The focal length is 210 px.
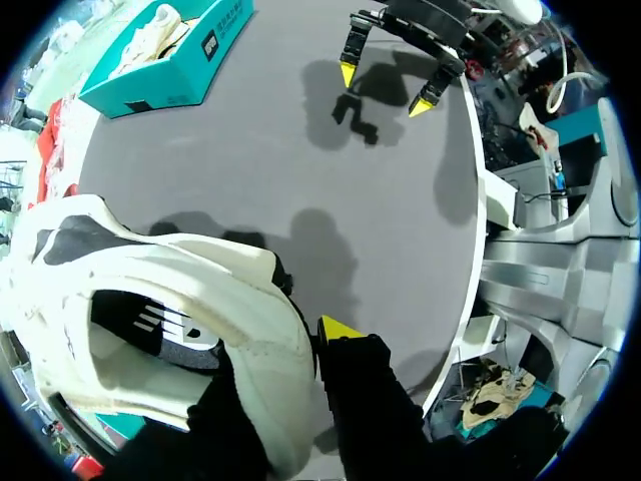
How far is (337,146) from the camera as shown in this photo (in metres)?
0.33

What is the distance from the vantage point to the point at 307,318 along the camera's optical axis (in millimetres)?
336

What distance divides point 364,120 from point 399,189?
0.14 metres

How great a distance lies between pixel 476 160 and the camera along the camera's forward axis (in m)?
0.37

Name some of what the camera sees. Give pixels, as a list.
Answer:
- shoe (201, 302)

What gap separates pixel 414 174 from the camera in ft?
1.15

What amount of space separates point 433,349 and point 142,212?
2.147ft

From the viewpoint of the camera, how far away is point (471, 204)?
371mm

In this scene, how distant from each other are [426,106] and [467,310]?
1.455 ft

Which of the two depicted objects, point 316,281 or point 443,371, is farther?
point 443,371

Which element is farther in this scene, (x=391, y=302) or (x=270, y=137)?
(x=391, y=302)

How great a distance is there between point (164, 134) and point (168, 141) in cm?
2.3

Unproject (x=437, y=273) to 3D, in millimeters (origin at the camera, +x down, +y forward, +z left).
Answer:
(66, 363, -243)

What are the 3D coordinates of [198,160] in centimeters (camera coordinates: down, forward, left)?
(-13.4, 30.6, 19.5)

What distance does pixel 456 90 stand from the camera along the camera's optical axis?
0.36 m

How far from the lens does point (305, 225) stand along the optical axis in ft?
1.08

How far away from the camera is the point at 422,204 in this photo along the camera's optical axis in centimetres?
35.4
